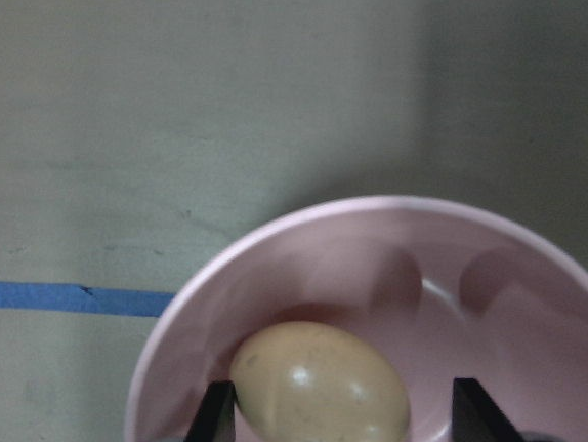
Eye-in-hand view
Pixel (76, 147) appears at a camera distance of 0.173 m.
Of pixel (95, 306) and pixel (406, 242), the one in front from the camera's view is pixel (406, 242).
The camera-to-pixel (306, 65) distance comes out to 0.163 m.
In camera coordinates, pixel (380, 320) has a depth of 0.166 m.
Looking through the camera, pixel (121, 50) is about 0.167 m away.
